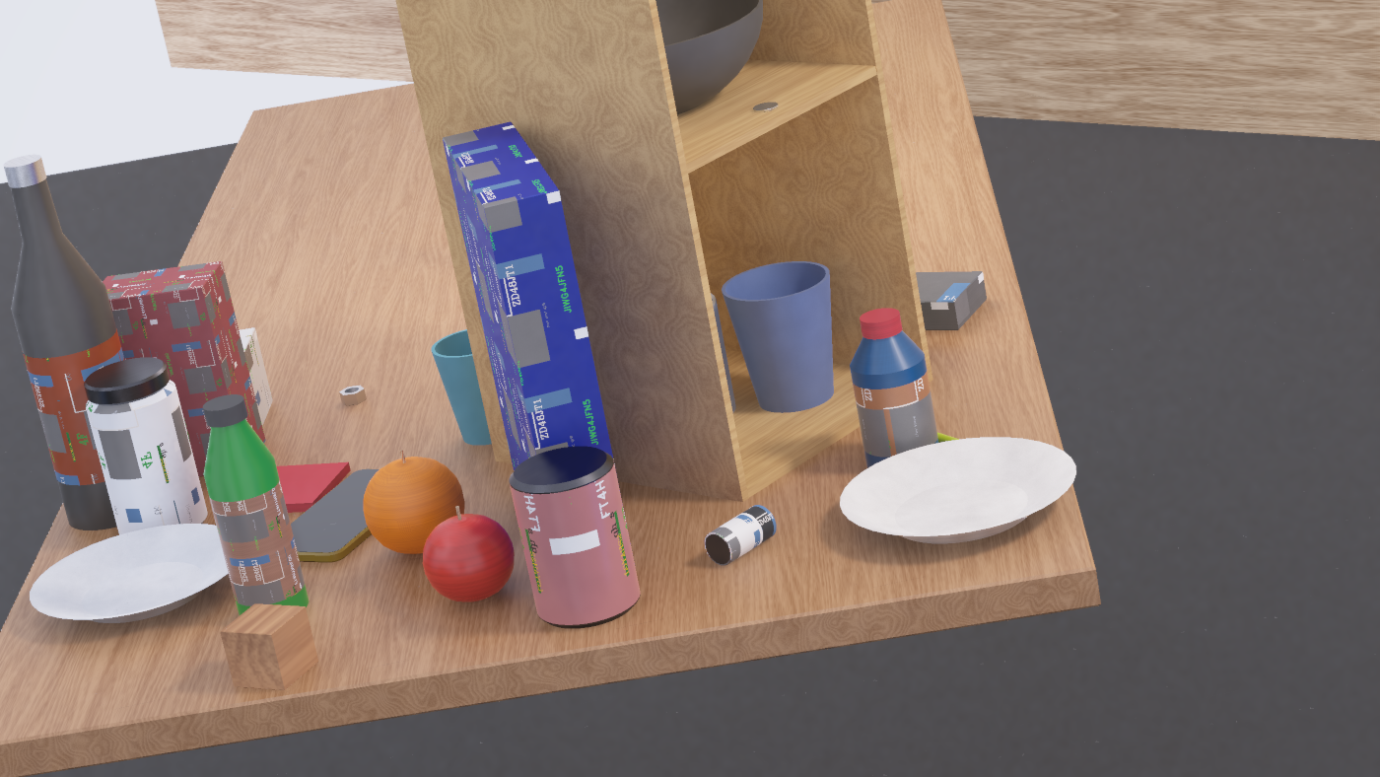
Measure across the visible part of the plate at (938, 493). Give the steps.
True span ≈ 16.8 cm
Edge pixels: (841, 507), (1074, 474)
Span in the image = √((1074 − 841)² + (507 − 474)²) = 235 px
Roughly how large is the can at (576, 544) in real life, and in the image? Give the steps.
True span ≈ 12.6 cm
Edge pixels: (556, 448), (594, 625)
Span in the image = √((594 − 556)² + (625 − 448)²) = 181 px
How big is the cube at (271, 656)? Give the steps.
True span ≈ 6.6 cm
Edge pixels: (258, 603), (280, 690)
Span in the image = √((280 − 258)² + (690 − 603)²) = 90 px
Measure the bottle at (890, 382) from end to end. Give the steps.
True span ≈ 10.8 cm
Edge pixels: (878, 308), (902, 451)
Span in the image = √((902 − 878)² + (451 − 308)²) = 145 px
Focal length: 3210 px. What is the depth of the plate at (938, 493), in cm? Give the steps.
Depth = focal length × true span ÷ span in the image = 3210 × 16.8 ÷ 235 = 229.5 cm
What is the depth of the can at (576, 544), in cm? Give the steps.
Depth = focal length × true span ÷ span in the image = 3210 × 12.6 ÷ 181 = 223.5 cm
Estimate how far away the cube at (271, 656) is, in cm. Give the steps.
Depth = focal length × true span ÷ span in the image = 3210 × 6.6 ÷ 90 = 235.4 cm
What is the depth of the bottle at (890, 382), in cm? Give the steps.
Depth = focal length × true span ÷ span in the image = 3210 × 10.8 ÷ 145 = 239.1 cm
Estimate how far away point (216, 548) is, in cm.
246.4
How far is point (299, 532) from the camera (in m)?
2.475
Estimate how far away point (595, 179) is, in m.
2.366
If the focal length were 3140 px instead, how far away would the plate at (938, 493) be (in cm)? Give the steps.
Depth = focal length × true span ÷ span in the image = 3140 × 16.8 ÷ 235 = 224.5 cm
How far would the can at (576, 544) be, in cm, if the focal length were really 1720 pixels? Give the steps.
Depth = focal length × true span ÷ span in the image = 1720 × 12.6 ÷ 181 = 119.7 cm
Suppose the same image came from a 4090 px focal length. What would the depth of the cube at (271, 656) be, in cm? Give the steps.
Depth = focal length × true span ÷ span in the image = 4090 × 6.6 ÷ 90 = 299.9 cm
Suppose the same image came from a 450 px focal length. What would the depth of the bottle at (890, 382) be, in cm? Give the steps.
Depth = focal length × true span ÷ span in the image = 450 × 10.8 ÷ 145 = 33.5 cm
